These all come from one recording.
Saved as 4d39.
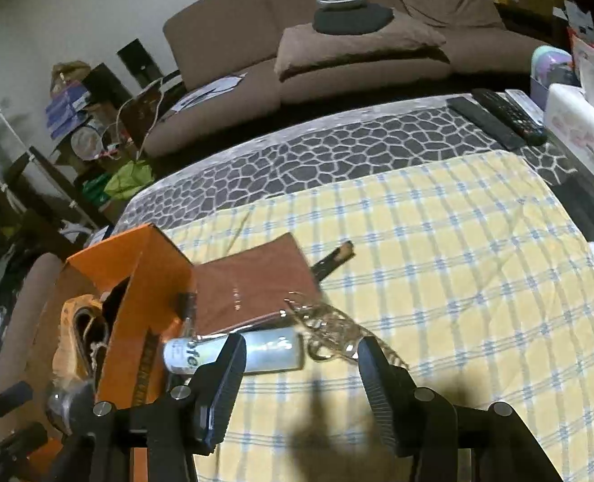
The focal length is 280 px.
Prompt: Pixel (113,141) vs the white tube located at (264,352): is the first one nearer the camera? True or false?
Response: false

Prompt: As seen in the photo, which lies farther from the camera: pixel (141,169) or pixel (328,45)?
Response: pixel (141,169)

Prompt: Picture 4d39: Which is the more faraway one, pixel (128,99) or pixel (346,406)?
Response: pixel (128,99)

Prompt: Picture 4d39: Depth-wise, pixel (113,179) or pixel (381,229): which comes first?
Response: pixel (381,229)

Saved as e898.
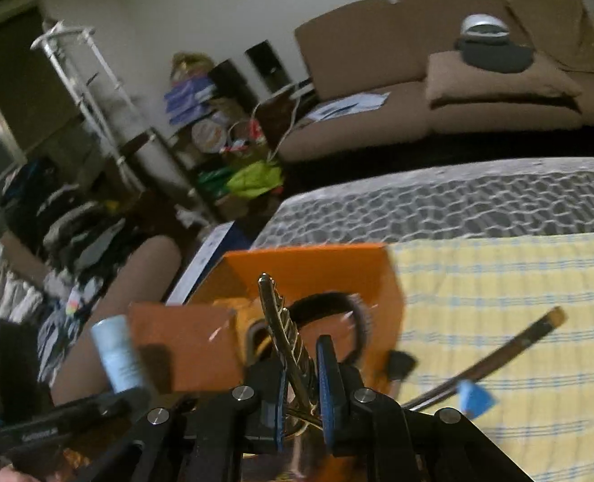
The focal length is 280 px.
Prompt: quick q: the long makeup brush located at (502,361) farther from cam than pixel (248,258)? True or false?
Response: false

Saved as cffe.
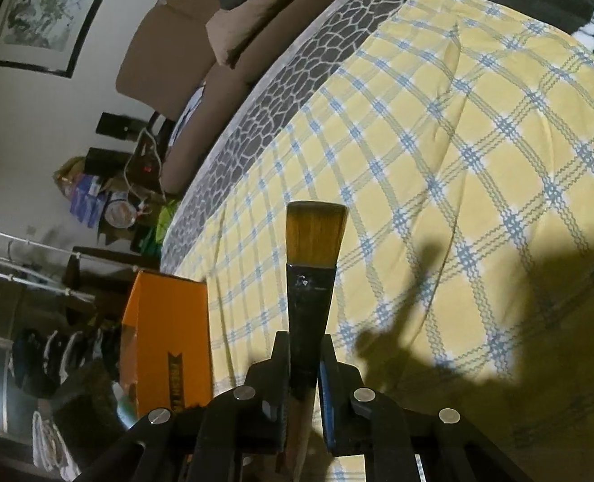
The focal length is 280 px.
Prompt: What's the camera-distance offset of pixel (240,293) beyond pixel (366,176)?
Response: about 94mm

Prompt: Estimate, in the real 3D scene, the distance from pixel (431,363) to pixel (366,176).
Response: about 127mm

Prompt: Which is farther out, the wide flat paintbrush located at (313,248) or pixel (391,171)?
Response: pixel (391,171)

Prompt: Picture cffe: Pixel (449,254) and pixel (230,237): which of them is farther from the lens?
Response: pixel (230,237)

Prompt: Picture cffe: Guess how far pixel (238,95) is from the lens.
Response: about 843mm

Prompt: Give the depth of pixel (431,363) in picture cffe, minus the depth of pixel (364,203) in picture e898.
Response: -375mm

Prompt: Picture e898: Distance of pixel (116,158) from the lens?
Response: about 895mm

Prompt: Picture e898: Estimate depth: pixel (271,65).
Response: about 1486mm

